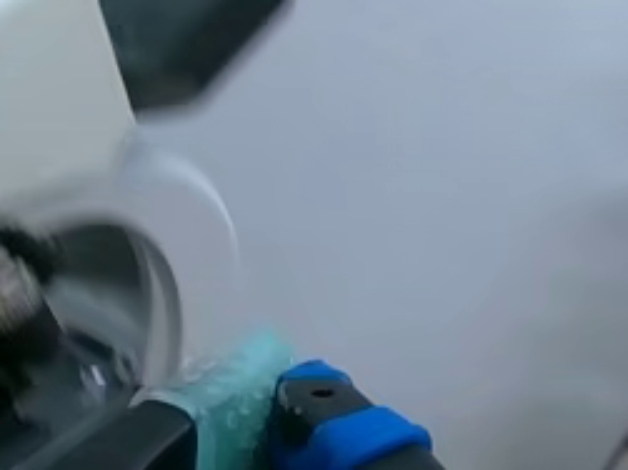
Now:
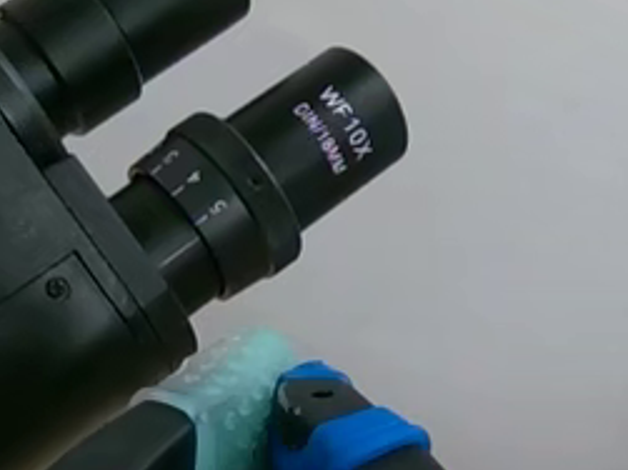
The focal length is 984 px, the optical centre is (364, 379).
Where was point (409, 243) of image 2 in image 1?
[271, 226]
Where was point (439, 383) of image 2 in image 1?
[328, 351]
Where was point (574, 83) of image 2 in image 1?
[378, 48]
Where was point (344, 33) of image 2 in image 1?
hidden
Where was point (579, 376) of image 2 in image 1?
[447, 311]
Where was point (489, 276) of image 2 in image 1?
[348, 239]
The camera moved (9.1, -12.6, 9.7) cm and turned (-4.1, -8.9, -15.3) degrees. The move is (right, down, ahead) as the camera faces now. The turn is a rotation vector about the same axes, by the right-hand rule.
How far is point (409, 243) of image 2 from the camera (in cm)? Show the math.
In image 1: (271, 226)
Lens distortion: small
With the camera's turn undone = (271, 226) rotated by (4.1, 8.9, 15.3) degrees = (476, 154)
Parallax in y = 154 - 243 = -89 px
Pixels from centre = 154 - 379 = -225 px
Depth = (focal length * move down - pixels from centre * move ahead) / parallax = (984 * (-12.6) - (-225) * 9.7) / (-89) = (-12398.4 - (-2182.5)) / (-89) = -10215.9 / (-89) = 114.8 cm
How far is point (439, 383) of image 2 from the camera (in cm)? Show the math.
In image 1: (328, 351)
Lens distortion: small
With the camera's turn undone = (328, 351) rotated by (4.1, 8.9, 15.3) degrees = (498, 292)
Parallax in y = 292 - 383 = -91 px
Pixels from centre = 292 - 379 = -87 px
Depth = (focal length * move down - pixels from centre * move ahead) / parallax = (984 * (-12.6) - (-87) * 9.7) / (-91) = (-12398.4 - (-843.9)) / (-91) = -11554.5 / (-91) = 127.0 cm
